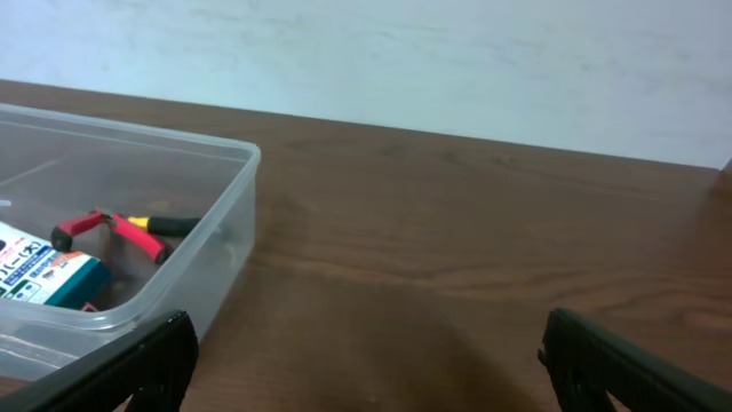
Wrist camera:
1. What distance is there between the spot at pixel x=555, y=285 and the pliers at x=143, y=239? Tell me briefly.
14.7 inches
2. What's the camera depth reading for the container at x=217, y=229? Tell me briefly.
Roughly 9.8 inches from the viewpoint.
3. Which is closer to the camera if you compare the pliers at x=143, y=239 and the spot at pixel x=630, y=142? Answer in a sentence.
The pliers at x=143, y=239 are nearer the lens.
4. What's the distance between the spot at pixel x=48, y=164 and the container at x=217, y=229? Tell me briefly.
About 9.4 inches apart.
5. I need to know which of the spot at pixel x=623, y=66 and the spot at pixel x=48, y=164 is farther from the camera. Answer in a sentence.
I'd go with the spot at pixel x=623, y=66.
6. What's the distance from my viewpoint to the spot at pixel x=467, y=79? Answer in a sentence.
It's 21.5 inches away.
